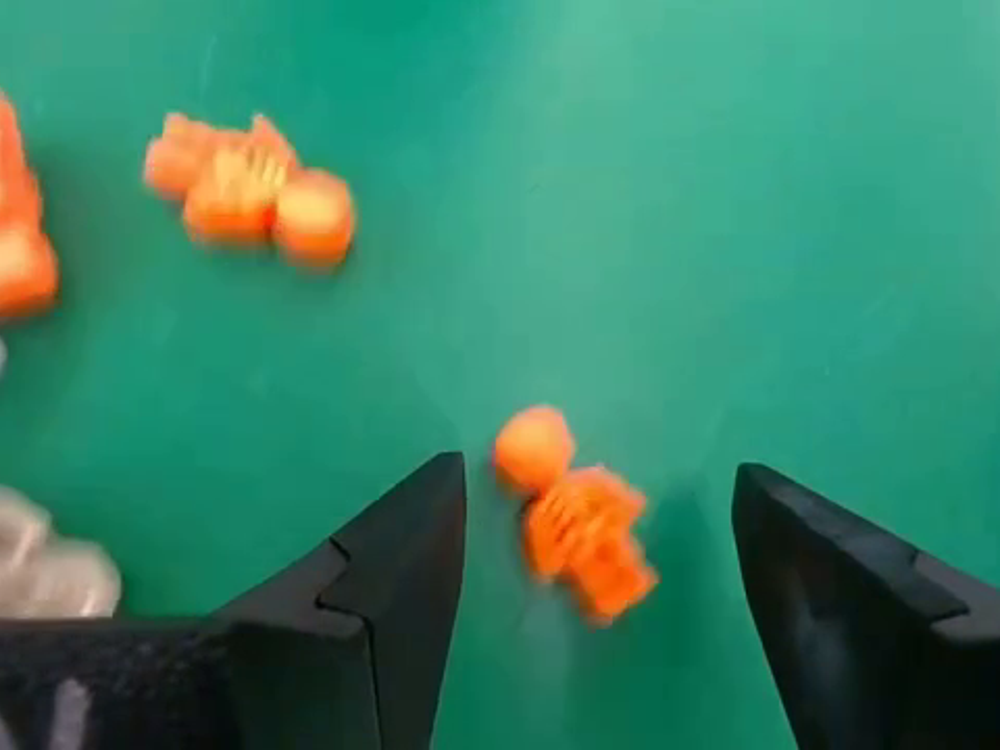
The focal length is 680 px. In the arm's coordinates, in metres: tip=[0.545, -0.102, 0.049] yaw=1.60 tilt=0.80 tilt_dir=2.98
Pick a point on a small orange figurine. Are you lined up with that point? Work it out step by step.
Small orange figurine: at (573, 519)
Spot straight below the gripper: (586, 501)
Error right in the picture ≈ -0.002 m
Error up in the picture ≈ -0.004 m
Picture right, in the arm's axes = (cos(yaw), sin(yaw)) = (cos(1.60), sin(1.60)) = (-0.029, 1.000)
Picture up, in the arm's axes = (-sin(yaw), cos(yaw)) = (-1.000, -0.029)
Move = error right * picture right + error up * picture up = -0.002 * (-0.029, 1.000) + (-0.004) * (-1.000, -0.029) = (0.004, -0.002) m
Target = tip + move = (0.545, -0.102) + (0.004, -0.002) = (0.549, -0.104) m
Distance to move = sqrt(0.004^2 + (-0.002)^2) = 0.004 m
Lined up (within 0.02 m)? 0.004 < 0.02, so yes
